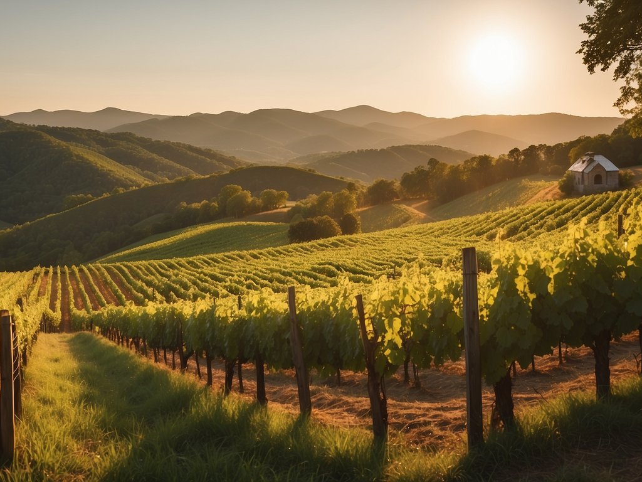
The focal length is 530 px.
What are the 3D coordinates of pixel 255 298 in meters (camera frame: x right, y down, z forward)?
(-1.30, 1.13, 10.37)

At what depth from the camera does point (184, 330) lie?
13.4 m

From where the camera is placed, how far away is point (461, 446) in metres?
5.49

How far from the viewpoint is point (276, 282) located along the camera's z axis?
35.8 m

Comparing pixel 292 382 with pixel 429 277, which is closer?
pixel 429 277

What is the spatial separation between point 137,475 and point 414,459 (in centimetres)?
252

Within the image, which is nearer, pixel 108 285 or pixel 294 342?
pixel 294 342

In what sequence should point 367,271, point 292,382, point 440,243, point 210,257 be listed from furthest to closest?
point 210,257 > point 440,243 > point 367,271 > point 292,382

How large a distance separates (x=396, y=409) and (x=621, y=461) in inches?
151

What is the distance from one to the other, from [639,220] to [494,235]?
38862 millimetres

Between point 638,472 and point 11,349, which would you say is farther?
point 11,349

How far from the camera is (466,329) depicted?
552cm

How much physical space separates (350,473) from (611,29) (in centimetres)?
1900

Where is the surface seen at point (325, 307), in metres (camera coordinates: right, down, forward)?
(0.07, 1.22, 9.71)

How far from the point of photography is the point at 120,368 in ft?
44.3

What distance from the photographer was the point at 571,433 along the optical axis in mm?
5425

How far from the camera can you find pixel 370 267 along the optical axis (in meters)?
36.5

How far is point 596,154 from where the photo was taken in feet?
224

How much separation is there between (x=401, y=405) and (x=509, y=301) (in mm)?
3619

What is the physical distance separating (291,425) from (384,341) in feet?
5.39

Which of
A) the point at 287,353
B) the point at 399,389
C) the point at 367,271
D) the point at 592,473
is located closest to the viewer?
the point at 592,473

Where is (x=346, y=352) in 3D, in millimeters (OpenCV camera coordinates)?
(411, 1841, 8795)

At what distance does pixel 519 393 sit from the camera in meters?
8.77
